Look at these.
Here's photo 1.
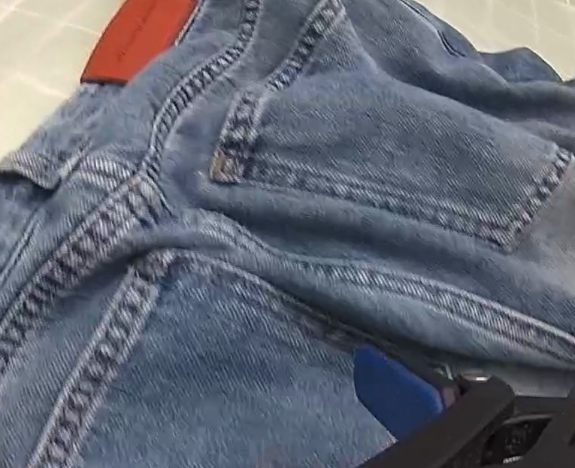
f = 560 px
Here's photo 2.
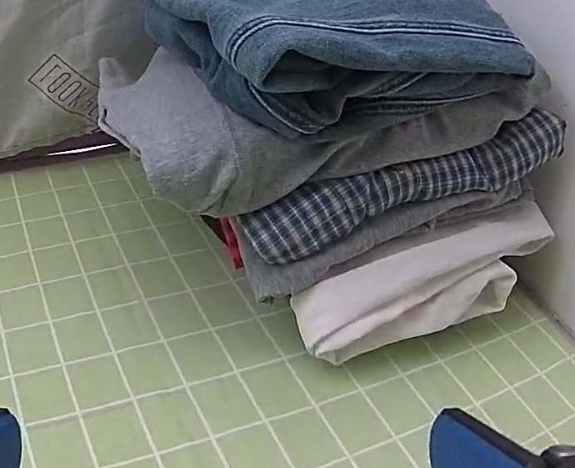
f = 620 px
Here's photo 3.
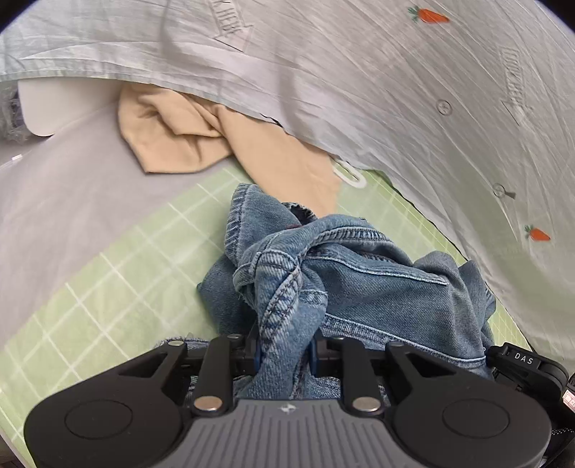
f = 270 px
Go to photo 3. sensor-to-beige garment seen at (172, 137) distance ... 31.5 cm
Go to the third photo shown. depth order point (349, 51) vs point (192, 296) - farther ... point (349, 51)
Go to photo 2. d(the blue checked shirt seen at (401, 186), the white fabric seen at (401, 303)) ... 8.1 cm
